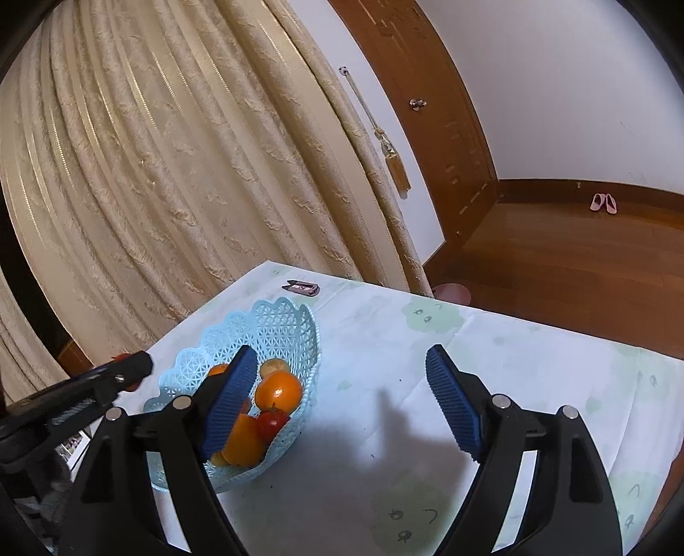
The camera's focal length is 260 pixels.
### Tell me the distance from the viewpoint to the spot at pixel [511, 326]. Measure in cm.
Roughly 16.5 cm.

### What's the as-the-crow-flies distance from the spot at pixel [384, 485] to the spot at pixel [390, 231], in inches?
Looks like 36.3 in.

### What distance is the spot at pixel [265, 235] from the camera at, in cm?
That's 80.4 cm.

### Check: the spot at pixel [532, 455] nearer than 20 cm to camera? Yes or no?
Yes

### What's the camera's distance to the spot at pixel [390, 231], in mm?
Somewhere near 971 mm.

